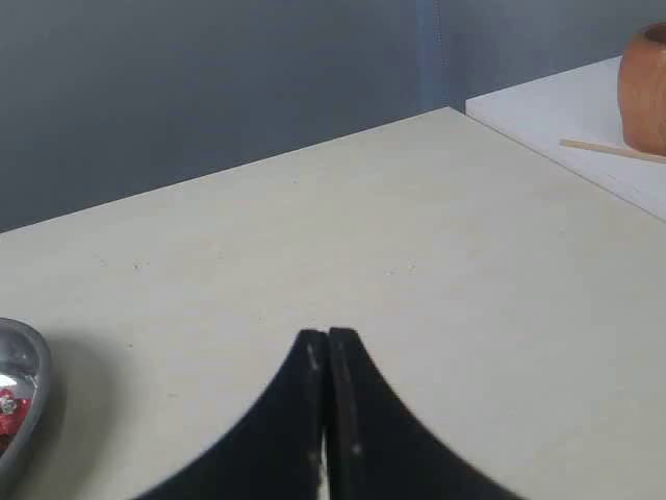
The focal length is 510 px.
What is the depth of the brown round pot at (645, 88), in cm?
48.4
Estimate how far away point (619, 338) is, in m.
0.336
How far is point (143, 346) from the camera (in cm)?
41.0
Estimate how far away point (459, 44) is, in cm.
77.1
